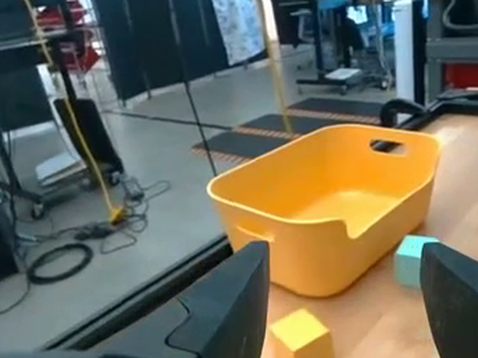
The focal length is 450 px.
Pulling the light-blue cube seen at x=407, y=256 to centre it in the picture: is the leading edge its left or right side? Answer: left
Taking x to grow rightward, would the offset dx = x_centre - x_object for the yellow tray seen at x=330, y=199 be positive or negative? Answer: negative
